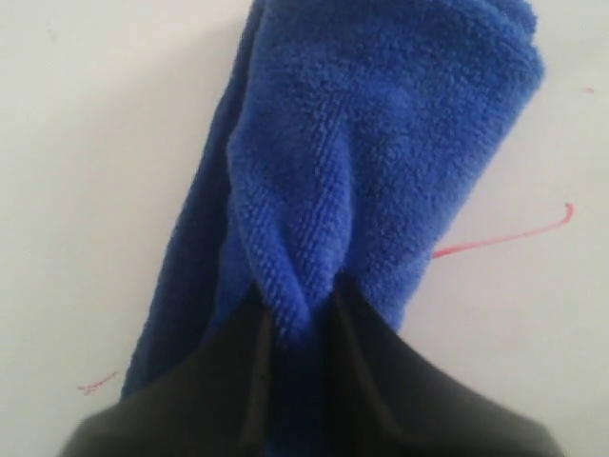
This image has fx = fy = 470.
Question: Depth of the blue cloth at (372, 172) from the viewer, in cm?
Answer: 11.5

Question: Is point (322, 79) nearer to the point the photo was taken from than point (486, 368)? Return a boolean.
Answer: true

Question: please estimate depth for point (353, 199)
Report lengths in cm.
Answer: 11.6

